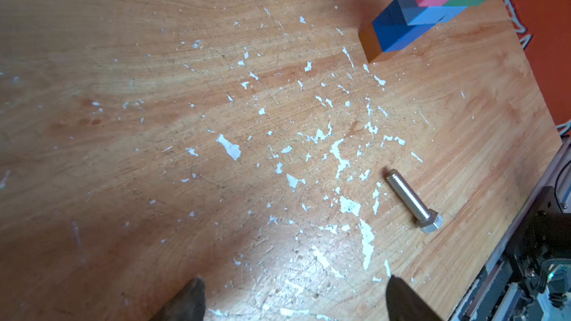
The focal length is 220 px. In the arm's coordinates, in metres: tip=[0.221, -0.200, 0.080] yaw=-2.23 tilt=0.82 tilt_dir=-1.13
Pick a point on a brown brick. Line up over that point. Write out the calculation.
Brown brick: at (370, 47)
Spot straight below the gripper: (251, 262)
Gap right in the picture ~ 0.115 m
Gap up in the picture ~ 0.191 m
Picture right, in the arm's axes = (cos(yaw), sin(yaw)) = (cos(-2.23), sin(-2.23)) = (-0.612, -0.790)
Picture up, in the arm's axes = (-sin(yaw), cos(yaw)) = (0.790, -0.612)
Move = gap right * picture right + gap up * picture up = 0.115 * (-0.612, -0.790) + 0.191 * (0.790, -0.612) = (0.081, -0.208) m
Target = tip + move = (0.221, -0.200) + (0.081, -0.208) = (0.302, -0.408) m
Distance to move = sqrt(0.081**2 + (-0.208)**2) = 0.223 m
Lined up already (within 0.02 m)? 0.223 >= 0.02, so no
